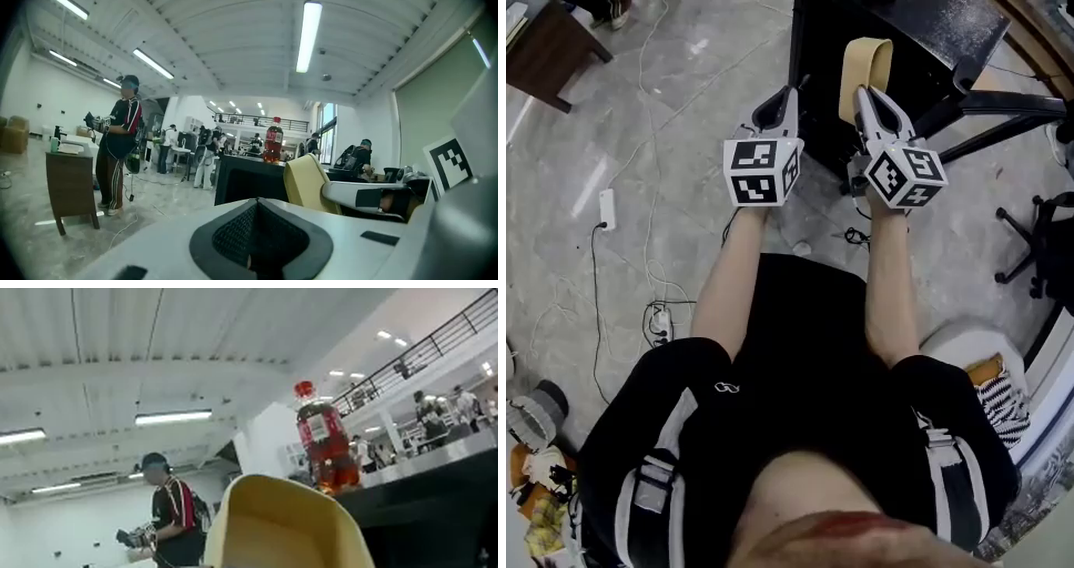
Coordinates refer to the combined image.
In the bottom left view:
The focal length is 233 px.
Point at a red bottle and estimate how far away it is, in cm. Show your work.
Position in the image: (324, 444)
Edges: (301, 443), (343, 430)
Apparent size = sqrt((343 - 301)^2 + (443 - 430)^2) = 44 px
True size ≈ 5.9 cm
Distance = focal length * true size / apparent size = 233 * 5.9 / 44 = 31.2 cm
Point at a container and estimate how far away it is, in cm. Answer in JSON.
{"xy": [298, 528], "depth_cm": 17.5}
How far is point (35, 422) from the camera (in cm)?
275.1
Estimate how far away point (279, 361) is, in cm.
322.1
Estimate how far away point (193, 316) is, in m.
2.065
